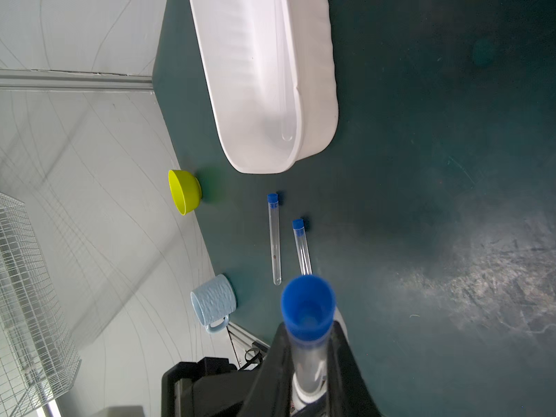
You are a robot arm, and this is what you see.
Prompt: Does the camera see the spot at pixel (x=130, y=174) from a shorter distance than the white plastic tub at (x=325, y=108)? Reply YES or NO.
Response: NO

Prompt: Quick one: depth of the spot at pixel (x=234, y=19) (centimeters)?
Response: 28.9cm

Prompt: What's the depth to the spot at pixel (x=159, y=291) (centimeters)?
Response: 70.1cm

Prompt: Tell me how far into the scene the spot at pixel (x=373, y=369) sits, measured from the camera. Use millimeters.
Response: 284mm

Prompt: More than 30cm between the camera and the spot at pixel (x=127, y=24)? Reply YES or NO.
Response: YES

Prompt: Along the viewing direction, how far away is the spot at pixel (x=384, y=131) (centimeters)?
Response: 19.6cm

